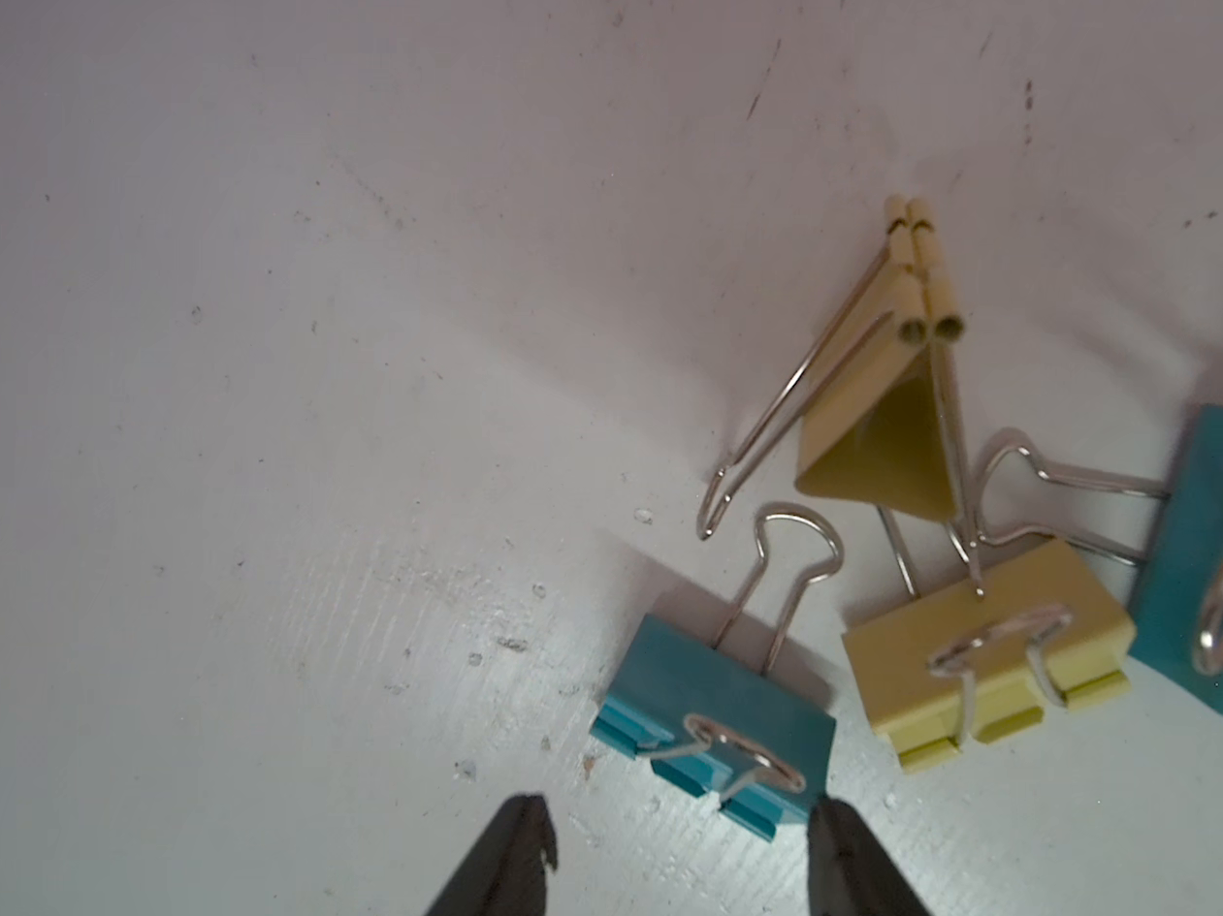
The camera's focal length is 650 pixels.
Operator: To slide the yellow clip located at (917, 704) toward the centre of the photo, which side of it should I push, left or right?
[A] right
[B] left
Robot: A
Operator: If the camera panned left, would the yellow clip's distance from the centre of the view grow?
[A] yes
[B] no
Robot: A
